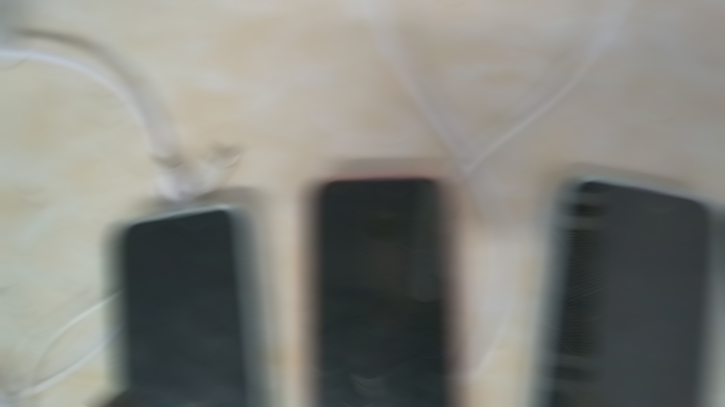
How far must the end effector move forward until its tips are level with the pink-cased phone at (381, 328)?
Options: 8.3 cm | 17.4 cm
8.3 cm
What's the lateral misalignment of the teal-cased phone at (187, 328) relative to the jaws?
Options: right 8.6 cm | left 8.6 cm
left 8.6 cm
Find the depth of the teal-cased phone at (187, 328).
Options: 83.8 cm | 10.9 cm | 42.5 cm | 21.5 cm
21.5 cm
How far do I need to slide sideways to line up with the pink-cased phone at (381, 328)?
Right 1.0 cm.
